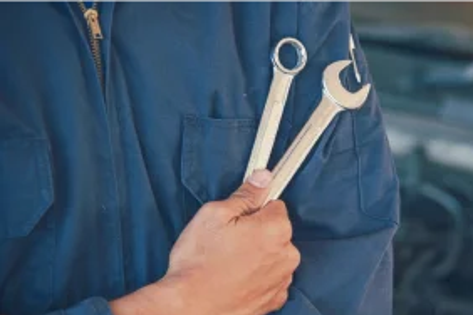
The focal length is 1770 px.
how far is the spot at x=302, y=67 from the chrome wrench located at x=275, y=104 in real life ~4cm
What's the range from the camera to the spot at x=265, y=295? It's about 132cm away.
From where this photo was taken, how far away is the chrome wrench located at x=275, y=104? Approximately 133cm.
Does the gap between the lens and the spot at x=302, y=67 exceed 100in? no
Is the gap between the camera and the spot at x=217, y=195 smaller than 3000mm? yes
